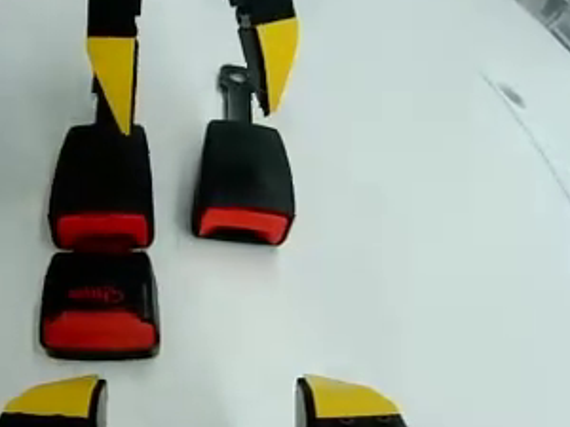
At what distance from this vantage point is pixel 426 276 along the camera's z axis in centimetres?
25.0

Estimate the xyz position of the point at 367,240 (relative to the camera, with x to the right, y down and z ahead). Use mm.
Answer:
(53, 16, 251)

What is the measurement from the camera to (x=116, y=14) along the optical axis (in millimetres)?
139

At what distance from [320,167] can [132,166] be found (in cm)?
13.6

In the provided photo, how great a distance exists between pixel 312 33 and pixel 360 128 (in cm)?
13.3

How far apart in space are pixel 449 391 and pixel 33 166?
0.921ft

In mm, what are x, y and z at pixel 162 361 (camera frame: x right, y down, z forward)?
(-53, 68, 168)

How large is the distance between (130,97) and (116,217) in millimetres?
54

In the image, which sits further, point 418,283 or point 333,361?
point 418,283

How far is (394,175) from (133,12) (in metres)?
0.219

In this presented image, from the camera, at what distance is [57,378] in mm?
145

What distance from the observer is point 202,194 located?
196 mm

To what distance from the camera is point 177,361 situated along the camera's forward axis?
6.69 inches

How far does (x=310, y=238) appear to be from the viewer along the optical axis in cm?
23.7

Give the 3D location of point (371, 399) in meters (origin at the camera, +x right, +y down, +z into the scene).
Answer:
(0.024, 0.046, 0.093)

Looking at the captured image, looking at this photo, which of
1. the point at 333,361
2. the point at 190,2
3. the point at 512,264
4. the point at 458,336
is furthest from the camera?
the point at 190,2

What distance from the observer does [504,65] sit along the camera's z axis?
0.513 m

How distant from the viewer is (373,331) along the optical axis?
21.4 cm

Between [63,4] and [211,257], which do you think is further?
[63,4]

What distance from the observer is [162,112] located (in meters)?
0.263

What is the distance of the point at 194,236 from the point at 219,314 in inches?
1.80

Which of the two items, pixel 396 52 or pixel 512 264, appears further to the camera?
pixel 396 52

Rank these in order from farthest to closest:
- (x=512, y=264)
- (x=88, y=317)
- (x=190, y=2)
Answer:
(x=190, y=2) > (x=512, y=264) > (x=88, y=317)
